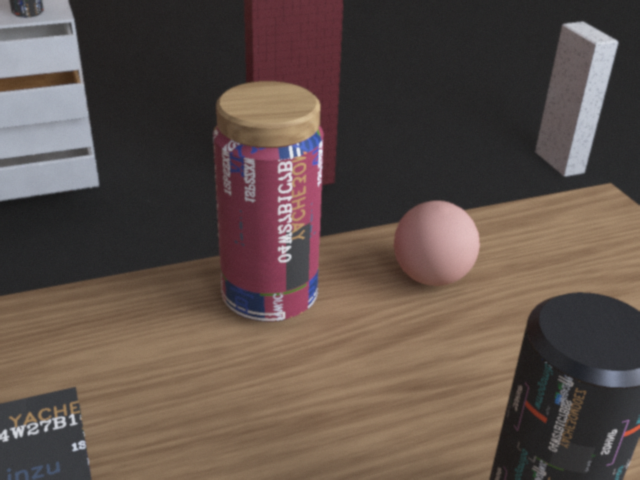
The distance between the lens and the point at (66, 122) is 79.2 inches.
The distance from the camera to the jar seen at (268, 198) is 17.3 inches.
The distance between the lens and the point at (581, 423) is 11.5 inches.
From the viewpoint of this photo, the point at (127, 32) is 130.2 inches away.
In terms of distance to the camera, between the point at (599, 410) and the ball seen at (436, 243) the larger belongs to the ball seen at (436, 243).
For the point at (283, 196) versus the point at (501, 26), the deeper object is the point at (501, 26).
